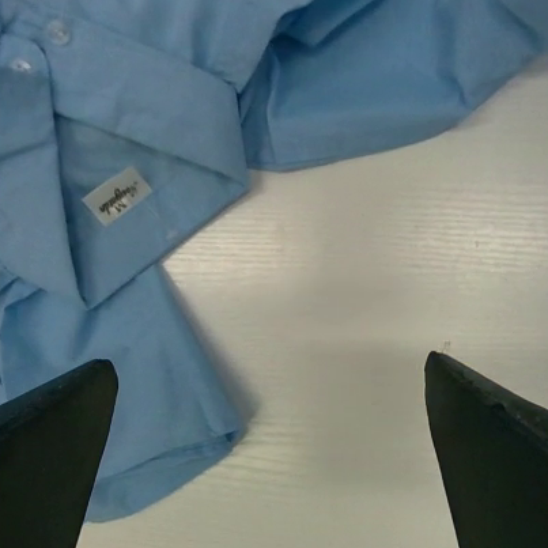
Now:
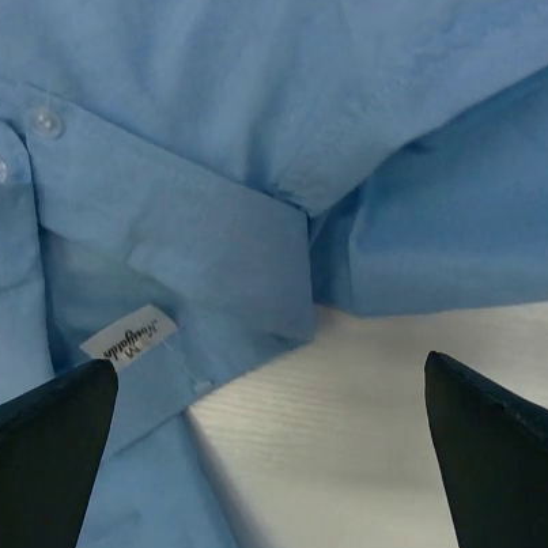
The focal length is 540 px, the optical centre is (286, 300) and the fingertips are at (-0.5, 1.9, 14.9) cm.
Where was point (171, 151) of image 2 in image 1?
[142, 43]
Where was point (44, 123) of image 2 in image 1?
[58, 33]
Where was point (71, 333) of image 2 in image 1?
[76, 188]
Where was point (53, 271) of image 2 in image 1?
[63, 144]
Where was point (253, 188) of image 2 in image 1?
[197, 67]
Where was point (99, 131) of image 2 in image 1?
[95, 34]
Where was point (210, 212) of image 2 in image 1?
[170, 84]
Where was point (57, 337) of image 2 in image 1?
[66, 190]
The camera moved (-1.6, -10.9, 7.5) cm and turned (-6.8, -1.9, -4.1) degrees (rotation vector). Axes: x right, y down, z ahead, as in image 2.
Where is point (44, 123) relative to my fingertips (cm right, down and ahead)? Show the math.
In image 1: (58, 33)
Lens distortion: small
Corrected for the turn = (58, 33) rotated by (6.8, 1.9, 4.1) degrees = (86, -64)
Disparity in y = -64 − 123 = -187 px
Pixels from centre = -64 − 300 = -364 px
Depth = (focal length × move down − pixels from centre × move ahead) / disparity = (540 × (-10.9) − (-364) × 7.5) / (-187) = (-5886 − (-2730)) / (-187) = -3156 / (-187) = 16.9 cm
Right of the camera = (x − centre x) × depth / focal length = (44 − 286) × 16.9 / 540 = -7.6 cm
Down from the camera = (y − centre y) × depth / focal length = (123 − 300) × 16.9 / 540 = -5.5 cm
Offset = (right, down, depth) − fingertips = (-7.6, -5.5, 16.9) − (-0.5, 1.9, 14.9) = (-7.1, -7.4, 2.0) cm
Between the fingers? no
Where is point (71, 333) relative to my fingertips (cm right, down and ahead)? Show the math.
In image 1: (76, 188)
Lens distortion: small
Corrected for the turn = (76, 188) rotated by (6.8, 1.9, 4.1) degrees = (101, 106)
Disparity in y = 106 − 333 = -227 px
Pixels from centre = 106 − 300 = -194 px
Depth = (focal length × move down − pixels from centre × move ahead) / disparity = (540 × (-10.9) − (-194) × 7.5) / (-227) = (-5886 − (-1455)) / (-227) = -4431 / (-227) = 19.5 cm
Right of the camera = (x − centre x) × depth / focal length = (71 − 286) × 19.5 / 540 = -7.8 cm
Down from the camera = (y − centre y) × depth / focal length = (333 − 300) × 19.5 / 540 = 1.2 cm
Offset = (right, down, depth) − fingertips = (-7.8, 1.2, 19.5) − (-0.5, 1.9, 14.9) = (-7.3, -0.7, 4.6) cm
Between the fingers? no
